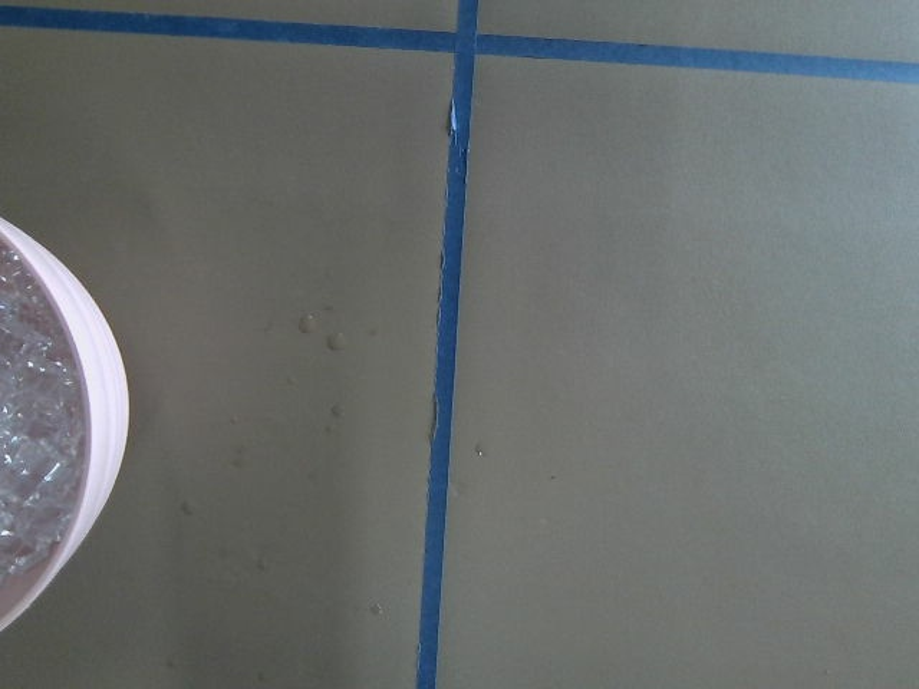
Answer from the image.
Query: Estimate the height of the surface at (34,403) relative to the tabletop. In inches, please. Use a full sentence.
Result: Relative to the tabletop, the height of the surface at (34,403) is 1.7 inches.
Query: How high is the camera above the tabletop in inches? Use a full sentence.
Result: The lens's height over the tabletop is 13.6 inches.
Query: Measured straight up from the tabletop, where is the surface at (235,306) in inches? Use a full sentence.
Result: The surface at (235,306) is 0.0 inches above the tabletop.
